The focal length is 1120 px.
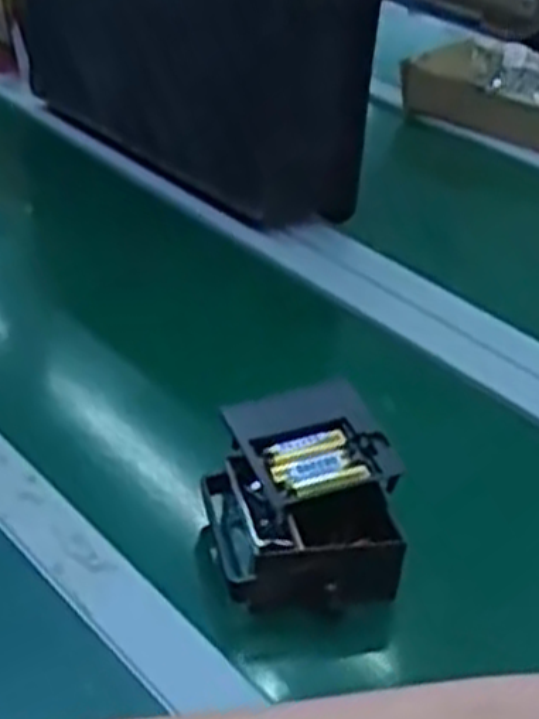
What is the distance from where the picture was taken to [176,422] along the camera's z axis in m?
1.583

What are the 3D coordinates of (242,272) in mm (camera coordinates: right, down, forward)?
(-32, -103, 1342)

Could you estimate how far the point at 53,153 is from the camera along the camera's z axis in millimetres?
1213

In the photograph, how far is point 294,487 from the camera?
605 millimetres

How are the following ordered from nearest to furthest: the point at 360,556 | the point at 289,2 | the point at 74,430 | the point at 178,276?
the point at 360,556 < the point at 289,2 < the point at 178,276 < the point at 74,430

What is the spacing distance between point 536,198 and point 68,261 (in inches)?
22.54

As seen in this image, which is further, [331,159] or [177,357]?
[177,357]

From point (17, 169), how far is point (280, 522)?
0.783 metres

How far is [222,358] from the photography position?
1.489 meters

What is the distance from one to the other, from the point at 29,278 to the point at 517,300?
638mm

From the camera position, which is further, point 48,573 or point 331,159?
point 331,159

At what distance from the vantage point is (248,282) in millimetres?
1355

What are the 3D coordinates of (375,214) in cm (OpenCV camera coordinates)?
(13.5, -18.4, 143.9)

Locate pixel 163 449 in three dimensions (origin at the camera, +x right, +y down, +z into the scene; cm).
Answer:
(-15.4, 13.0, 162.4)

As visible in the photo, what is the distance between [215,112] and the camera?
41.51 inches

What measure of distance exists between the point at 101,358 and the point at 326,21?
718 millimetres

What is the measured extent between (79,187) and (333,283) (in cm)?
50.9

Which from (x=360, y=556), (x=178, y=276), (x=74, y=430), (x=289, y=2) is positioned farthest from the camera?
(x=74, y=430)

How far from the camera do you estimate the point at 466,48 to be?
4.846ft

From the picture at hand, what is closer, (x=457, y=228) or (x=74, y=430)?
(x=457, y=228)

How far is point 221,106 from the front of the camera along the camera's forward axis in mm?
1035

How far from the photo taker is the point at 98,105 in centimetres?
125.8

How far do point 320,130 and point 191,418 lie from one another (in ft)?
2.244
